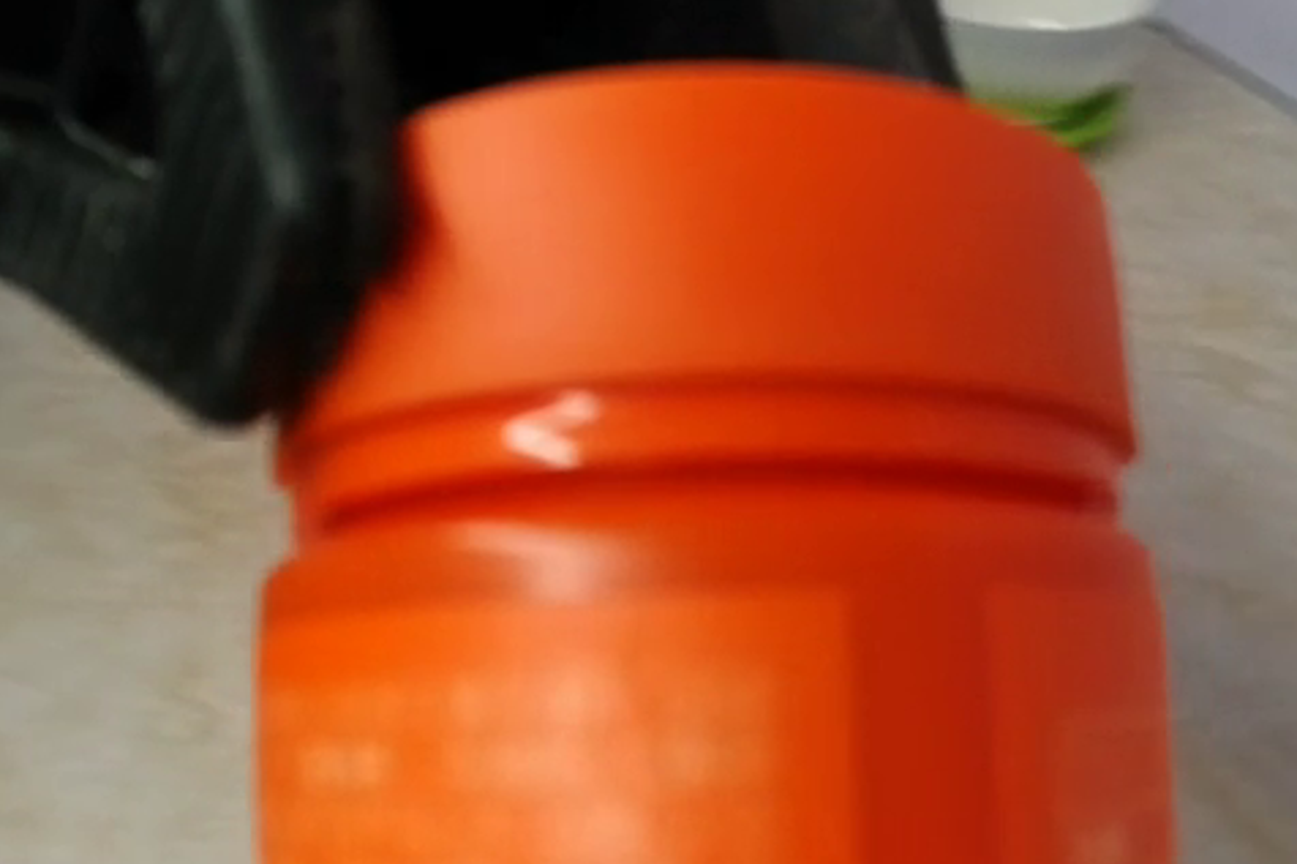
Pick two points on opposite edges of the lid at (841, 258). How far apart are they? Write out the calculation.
Actual span ≈ 3.6 cm
Endpoints: (405, 257), (1110, 259)
Span in the image = √((1110 − 405)² + (259 − 257)²) = 705 px
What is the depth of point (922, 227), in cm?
6.2
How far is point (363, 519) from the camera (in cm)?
6.8
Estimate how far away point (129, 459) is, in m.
0.51
